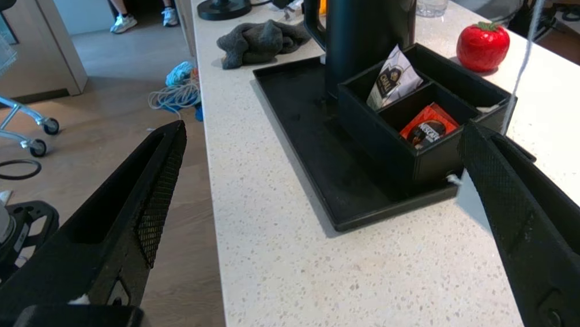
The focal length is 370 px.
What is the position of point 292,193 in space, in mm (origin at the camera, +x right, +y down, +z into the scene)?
(3, 35, 433)

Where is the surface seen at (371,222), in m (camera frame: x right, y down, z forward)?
(0.085, 0.060, 0.383)

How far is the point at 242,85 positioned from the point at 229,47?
0.085 meters

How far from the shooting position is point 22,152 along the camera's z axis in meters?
1.922

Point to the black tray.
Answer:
(305,134)

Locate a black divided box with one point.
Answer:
[426,111]

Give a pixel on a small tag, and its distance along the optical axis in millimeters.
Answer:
(452, 178), 406 millimeters

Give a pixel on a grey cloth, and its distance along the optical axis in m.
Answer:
(259, 40), 0.691 m

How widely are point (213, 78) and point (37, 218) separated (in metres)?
0.353

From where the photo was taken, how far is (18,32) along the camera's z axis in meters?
2.093

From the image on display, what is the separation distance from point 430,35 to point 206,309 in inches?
39.95

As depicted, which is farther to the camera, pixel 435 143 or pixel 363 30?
pixel 363 30

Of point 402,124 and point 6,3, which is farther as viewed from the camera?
point 6,3

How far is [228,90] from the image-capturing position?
646mm

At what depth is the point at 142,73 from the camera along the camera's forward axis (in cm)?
254.5

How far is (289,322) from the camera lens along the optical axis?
1.024 feet

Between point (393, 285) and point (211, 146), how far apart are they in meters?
0.311

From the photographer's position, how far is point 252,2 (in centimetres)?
96.0

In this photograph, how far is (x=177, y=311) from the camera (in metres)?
1.201

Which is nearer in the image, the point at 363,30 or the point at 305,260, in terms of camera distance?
the point at 305,260

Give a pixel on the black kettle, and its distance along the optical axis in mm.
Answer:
(372, 7), 460 mm

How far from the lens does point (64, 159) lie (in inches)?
74.55

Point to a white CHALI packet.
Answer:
(391,82)
